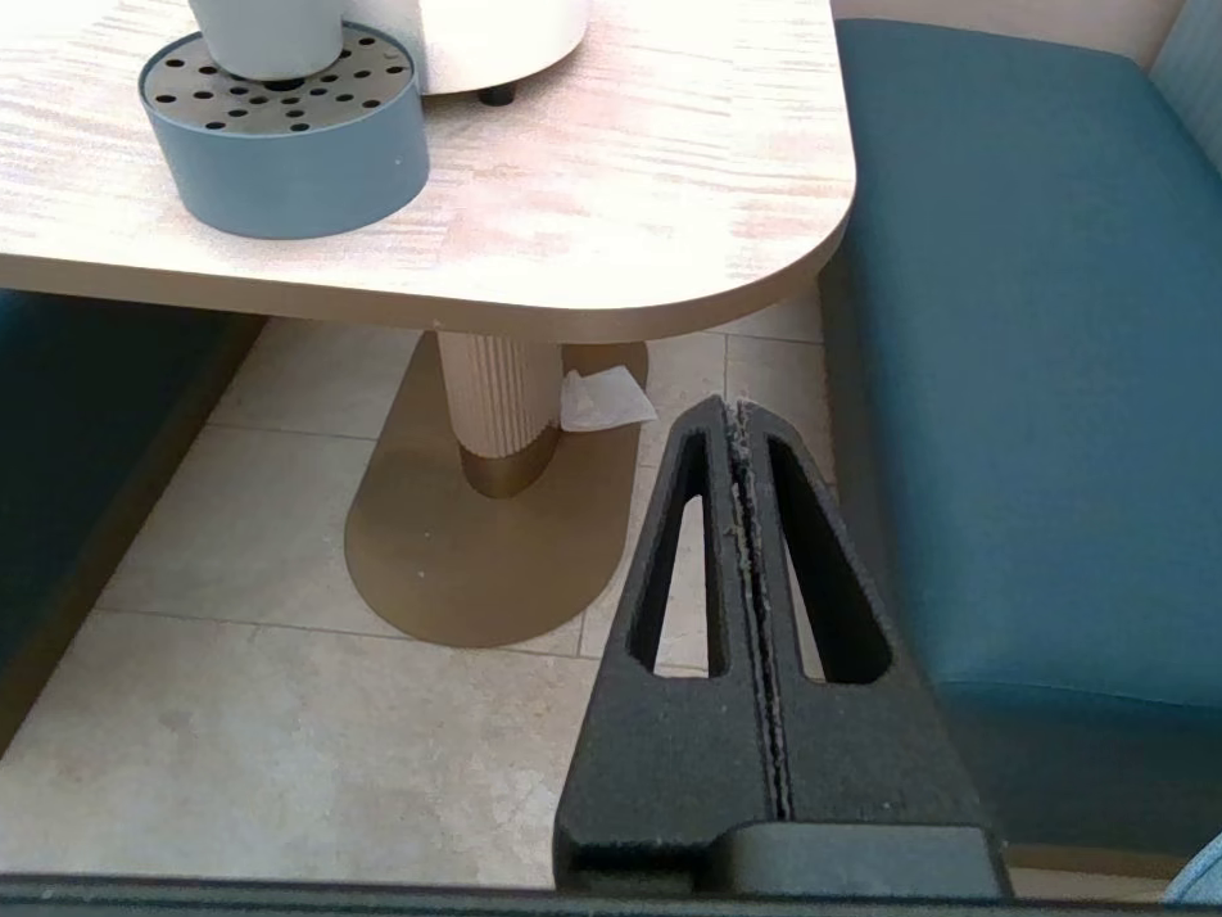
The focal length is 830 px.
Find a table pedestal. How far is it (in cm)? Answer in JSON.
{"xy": [476, 567], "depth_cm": 109.2}
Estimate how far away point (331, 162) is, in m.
0.359
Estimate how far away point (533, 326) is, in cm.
36.3
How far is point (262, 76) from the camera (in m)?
0.376
